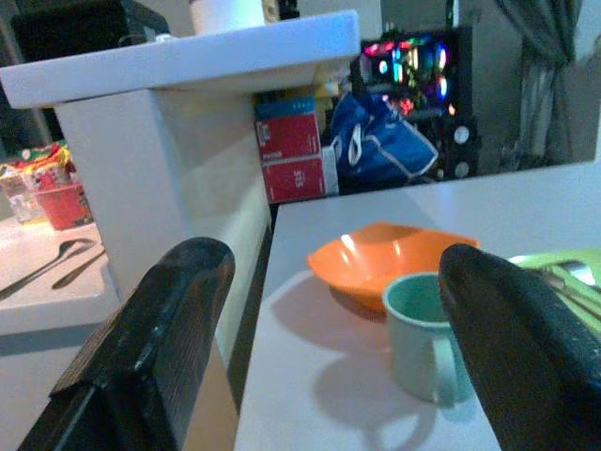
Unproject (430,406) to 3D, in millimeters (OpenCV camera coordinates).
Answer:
(102, 145, 305)

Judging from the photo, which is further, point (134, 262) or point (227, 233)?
point (227, 233)

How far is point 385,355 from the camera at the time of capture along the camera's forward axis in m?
0.367

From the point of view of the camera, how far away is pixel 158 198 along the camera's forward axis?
0.361 meters

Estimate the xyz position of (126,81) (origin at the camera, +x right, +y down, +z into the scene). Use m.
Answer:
(-0.155, -0.126, 0.329)

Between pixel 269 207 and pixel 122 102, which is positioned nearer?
pixel 122 102

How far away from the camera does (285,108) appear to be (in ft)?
2.917

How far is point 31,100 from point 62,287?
0.220 meters

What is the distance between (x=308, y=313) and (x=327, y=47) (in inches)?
11.38

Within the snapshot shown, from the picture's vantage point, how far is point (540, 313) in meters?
0.066

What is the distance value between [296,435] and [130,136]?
0.292 metres

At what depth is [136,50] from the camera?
32.2 cm

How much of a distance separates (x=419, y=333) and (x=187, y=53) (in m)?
0.298

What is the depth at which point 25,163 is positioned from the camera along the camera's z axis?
0.811 m

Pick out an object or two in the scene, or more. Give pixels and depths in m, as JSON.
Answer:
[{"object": "blue bag", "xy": [380, 142], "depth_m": 0.953}, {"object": "white pillar", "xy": [160, 178], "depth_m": 0.355}, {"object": "small green mug", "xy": [423, 333], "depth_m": 0.285}, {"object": "orange bowl", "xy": [391, 258], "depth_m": 0.497}]

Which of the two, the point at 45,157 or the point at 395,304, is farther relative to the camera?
the point at 45,157

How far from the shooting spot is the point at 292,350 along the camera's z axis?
1.295 feet

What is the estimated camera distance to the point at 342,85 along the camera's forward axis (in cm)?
100.1
